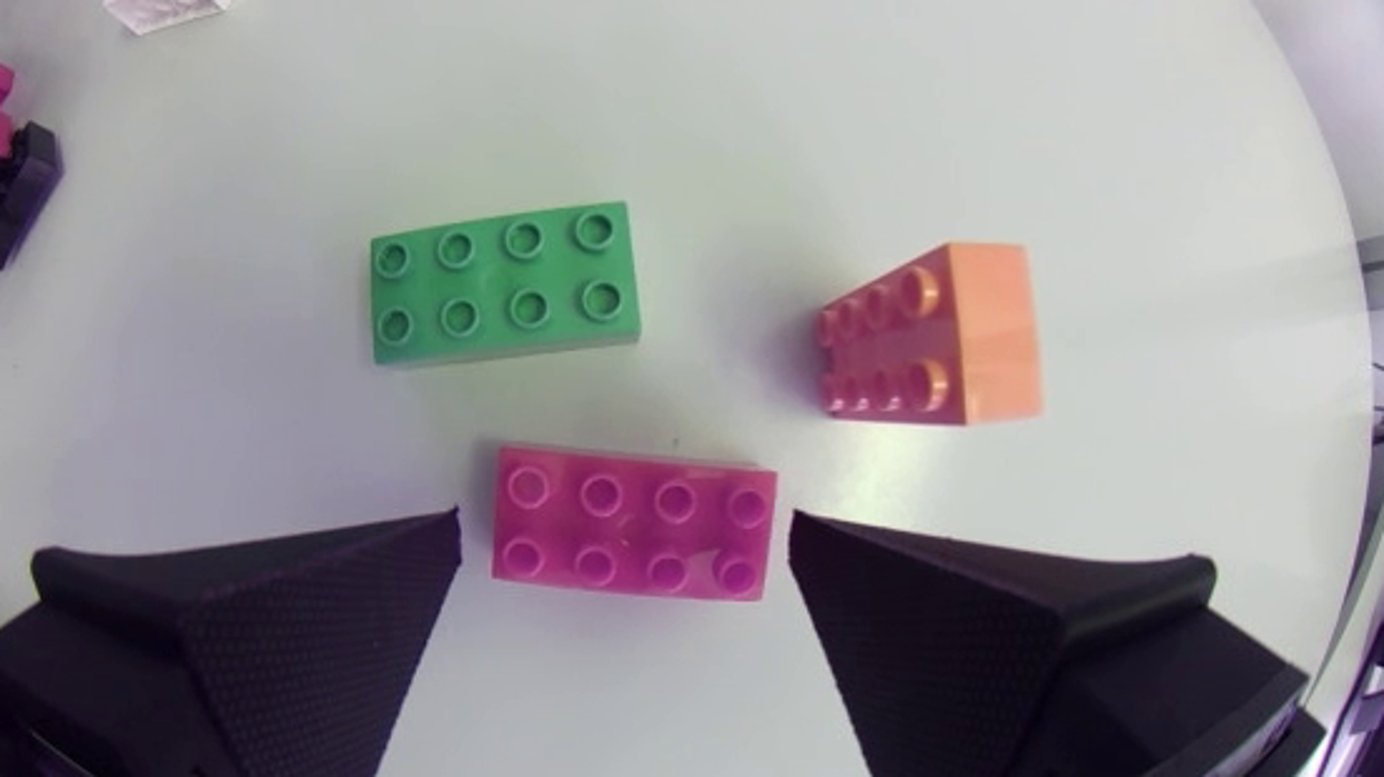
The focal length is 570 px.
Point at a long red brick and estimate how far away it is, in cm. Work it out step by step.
Pixel: (633, 522)
Edge pixels: (492, 512), (767, 537)
Size in the image = √((767 − 492)² + (537 − 512)²) = 276 px
Real size ≈ 6.2 cm
Depth = focal length × real size ÷ size in the image = 570 × 6.2 ÷ 276 = 12.8 cm
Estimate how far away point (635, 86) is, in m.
0.15
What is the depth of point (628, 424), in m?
0.14
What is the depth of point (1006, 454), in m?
0.14
